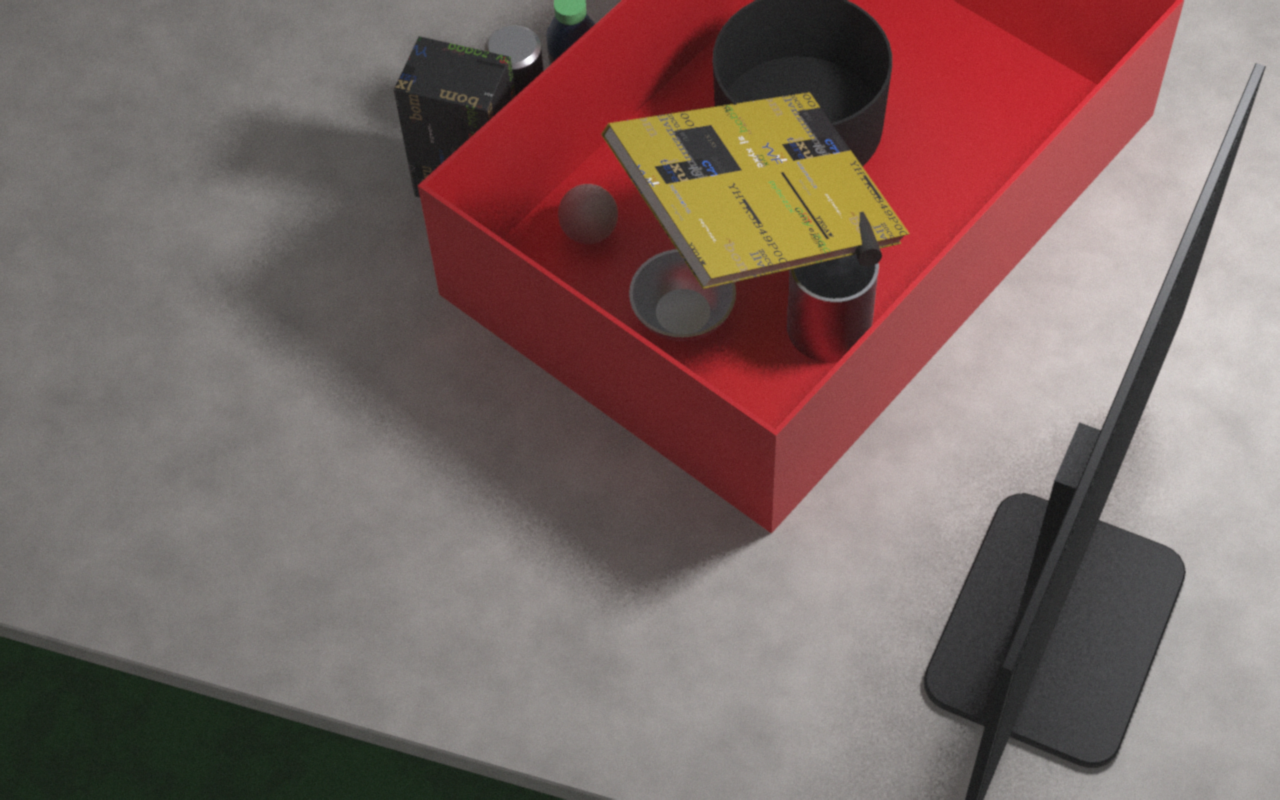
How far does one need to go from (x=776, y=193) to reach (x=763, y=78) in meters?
0.30

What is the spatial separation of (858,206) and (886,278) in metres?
0.12

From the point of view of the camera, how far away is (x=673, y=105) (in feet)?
7.04

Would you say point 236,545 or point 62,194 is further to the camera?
point 62,194

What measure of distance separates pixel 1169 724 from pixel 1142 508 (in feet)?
0.67

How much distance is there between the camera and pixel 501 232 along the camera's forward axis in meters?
2.06

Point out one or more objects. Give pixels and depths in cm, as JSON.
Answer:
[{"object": "monitor", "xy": [1108, 582], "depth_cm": 185.2}, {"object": "mug", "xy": [829, 318], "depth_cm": 192.2}]

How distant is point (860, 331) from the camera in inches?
77.01

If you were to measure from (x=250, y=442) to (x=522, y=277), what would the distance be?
301 millimetres

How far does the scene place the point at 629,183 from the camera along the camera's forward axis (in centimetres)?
209.7

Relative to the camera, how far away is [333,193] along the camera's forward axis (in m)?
2.10

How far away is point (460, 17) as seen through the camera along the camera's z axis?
7.276ft

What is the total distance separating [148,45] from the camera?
221.1 cm

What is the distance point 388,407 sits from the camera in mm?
1976

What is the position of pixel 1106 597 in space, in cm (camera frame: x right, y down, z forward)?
(39.7, 16.8, 184.4)

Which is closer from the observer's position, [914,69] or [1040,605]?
[1040,605]

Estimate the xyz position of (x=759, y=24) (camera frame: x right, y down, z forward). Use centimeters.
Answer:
(11.7, -36.6, 211.1)
